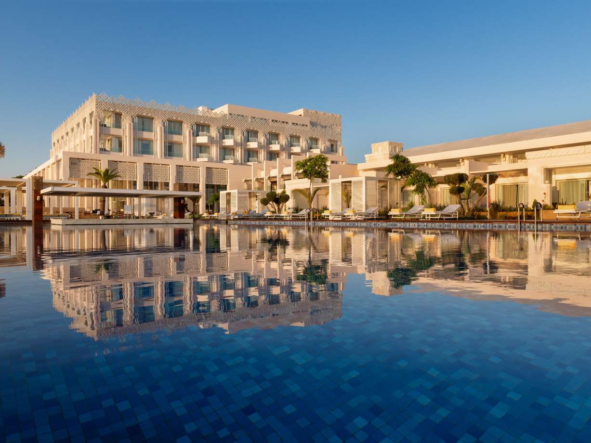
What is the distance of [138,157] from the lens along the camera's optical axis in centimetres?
3920

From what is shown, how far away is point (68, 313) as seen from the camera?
3412mm

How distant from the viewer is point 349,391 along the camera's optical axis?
2.04m

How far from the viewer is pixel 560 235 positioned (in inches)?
503

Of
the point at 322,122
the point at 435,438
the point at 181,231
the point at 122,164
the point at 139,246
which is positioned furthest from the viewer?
the point at 322,122

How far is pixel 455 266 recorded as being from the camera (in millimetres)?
6155

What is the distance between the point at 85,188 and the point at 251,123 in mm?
29719

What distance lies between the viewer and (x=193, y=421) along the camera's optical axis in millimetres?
1787

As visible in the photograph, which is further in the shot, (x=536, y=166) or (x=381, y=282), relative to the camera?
(x=536, y=166)

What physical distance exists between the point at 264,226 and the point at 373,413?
70.0ft

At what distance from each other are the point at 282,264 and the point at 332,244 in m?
3.97

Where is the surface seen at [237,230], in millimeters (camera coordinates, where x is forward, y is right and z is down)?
(18559, -2658, 403)

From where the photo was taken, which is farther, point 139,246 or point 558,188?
point 558,188

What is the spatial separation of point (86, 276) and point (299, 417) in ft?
14.5

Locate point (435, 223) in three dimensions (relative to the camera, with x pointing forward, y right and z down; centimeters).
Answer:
(1879, 642, 7)

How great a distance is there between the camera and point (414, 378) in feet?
7.18

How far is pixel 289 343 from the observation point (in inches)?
108

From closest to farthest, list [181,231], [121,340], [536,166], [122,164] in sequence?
[121,340] < [181,231] < [536,166] < [122,164]

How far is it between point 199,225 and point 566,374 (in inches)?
995

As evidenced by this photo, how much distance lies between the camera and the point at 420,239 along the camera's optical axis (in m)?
11.9

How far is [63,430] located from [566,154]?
26.5 m

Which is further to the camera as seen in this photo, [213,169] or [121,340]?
[213,169]

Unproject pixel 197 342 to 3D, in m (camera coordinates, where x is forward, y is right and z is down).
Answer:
(2.74, -0.66, 0.81)
